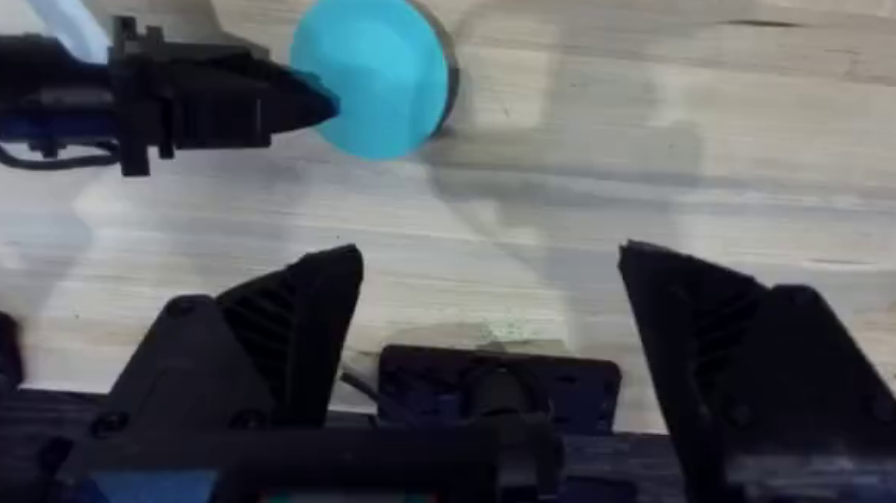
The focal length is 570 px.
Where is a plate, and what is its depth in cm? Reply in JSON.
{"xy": [378, 70], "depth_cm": 39.2}
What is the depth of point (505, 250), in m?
0.44
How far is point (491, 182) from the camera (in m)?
0.43
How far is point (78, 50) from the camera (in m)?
0.29
